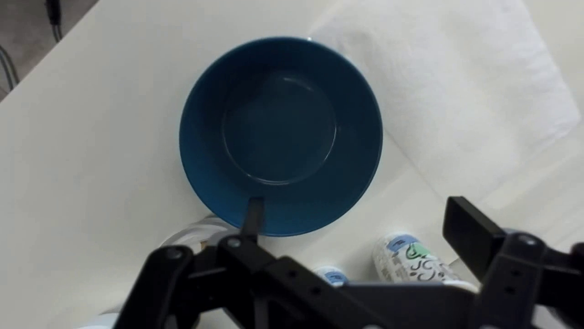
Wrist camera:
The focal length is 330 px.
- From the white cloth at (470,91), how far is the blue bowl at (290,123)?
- Around 199 millimetres
